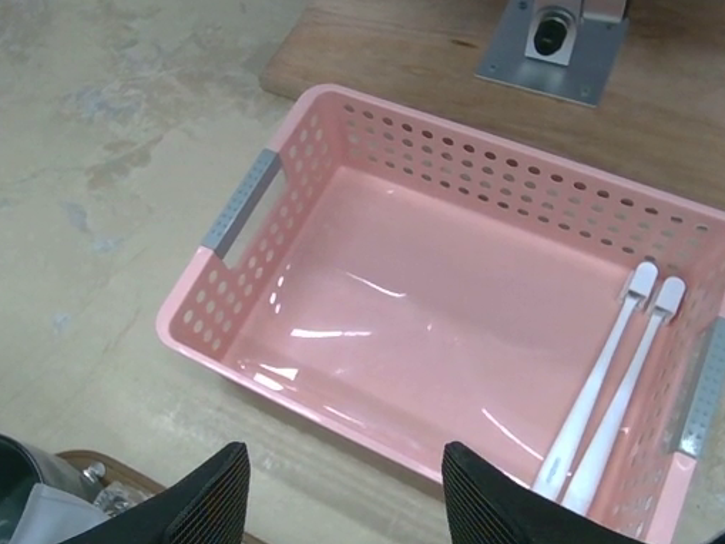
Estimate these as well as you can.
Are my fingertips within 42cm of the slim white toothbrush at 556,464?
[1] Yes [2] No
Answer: [1]
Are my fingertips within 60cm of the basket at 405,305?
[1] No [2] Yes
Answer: [2]
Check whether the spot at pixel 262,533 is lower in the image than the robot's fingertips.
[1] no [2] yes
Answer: [2]
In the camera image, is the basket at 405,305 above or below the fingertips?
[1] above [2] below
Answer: [1]
